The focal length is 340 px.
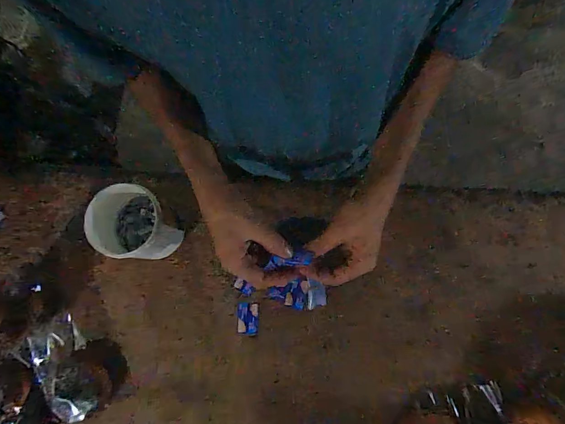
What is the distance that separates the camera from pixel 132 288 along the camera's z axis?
61.1 cm

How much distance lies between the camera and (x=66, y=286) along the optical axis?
0.613m

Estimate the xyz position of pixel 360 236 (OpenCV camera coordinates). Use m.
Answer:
(0.093, 0.028, 0.402)

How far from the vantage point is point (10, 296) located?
0.545 meters

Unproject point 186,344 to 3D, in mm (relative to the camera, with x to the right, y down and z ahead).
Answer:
(-167, 231, 606)

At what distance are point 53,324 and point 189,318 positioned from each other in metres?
0.216

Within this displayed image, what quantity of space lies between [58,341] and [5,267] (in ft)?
0.472

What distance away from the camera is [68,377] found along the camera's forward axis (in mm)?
568

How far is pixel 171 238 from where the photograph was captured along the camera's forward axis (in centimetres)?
58.9

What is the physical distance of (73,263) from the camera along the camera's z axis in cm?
63.3

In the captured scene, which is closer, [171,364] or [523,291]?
[523,291]

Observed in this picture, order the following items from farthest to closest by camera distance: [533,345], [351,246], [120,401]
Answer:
[120,401], [533,345], [351,246]

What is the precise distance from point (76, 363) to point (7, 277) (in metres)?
0.175

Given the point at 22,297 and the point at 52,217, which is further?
the point at 52,217

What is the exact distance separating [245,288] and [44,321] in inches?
12.85

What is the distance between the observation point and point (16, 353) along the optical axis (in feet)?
1.745

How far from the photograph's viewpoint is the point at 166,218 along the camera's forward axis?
1.922 ft

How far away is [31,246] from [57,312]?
0.119 meters

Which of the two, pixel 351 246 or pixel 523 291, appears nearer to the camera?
pixel 351 246

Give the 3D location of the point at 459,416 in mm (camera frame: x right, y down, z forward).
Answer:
(277, 320, 527)

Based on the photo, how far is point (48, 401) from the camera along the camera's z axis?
55.1 cm

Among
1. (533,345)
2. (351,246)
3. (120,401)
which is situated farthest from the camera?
(120,401)

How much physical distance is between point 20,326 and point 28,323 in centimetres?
1.1
